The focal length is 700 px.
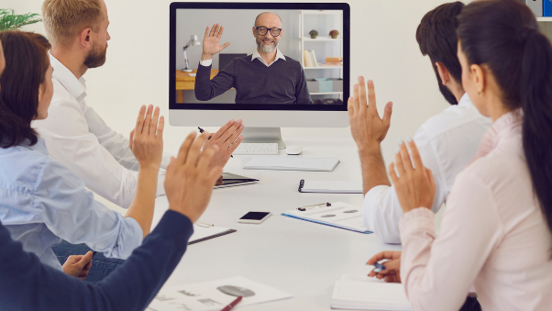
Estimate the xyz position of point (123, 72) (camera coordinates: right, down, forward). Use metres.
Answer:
(-0.87, -0.47, 3.93)

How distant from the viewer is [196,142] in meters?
1.17

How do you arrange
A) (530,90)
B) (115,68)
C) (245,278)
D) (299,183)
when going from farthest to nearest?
(115,68), (299,183), (245,278), (530,90)

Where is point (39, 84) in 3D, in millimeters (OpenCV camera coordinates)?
(-499, -149, 1445)

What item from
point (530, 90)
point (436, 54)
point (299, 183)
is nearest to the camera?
point (530, 90)

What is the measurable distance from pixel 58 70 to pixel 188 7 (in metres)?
0.67

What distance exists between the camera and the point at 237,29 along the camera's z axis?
2663mm

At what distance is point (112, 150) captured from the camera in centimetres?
251

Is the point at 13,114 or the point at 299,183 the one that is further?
the point at 299,183

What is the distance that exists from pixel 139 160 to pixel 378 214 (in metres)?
0.56

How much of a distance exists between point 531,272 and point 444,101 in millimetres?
3080

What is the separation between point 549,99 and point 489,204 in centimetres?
19

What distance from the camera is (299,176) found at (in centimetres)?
248

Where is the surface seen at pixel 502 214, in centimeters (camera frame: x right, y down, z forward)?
(33, 9, 104)

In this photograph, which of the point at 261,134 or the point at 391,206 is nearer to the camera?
the point at 391,206

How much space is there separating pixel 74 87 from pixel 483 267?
152 centimetres

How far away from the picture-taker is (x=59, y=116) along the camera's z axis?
2.01 meters

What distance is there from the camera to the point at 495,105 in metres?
1.16

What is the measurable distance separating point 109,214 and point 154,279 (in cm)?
51

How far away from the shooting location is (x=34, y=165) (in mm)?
1412

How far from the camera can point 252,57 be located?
266 centimetres

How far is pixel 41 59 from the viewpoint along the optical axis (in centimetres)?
144

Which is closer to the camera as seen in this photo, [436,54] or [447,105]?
[436,54]
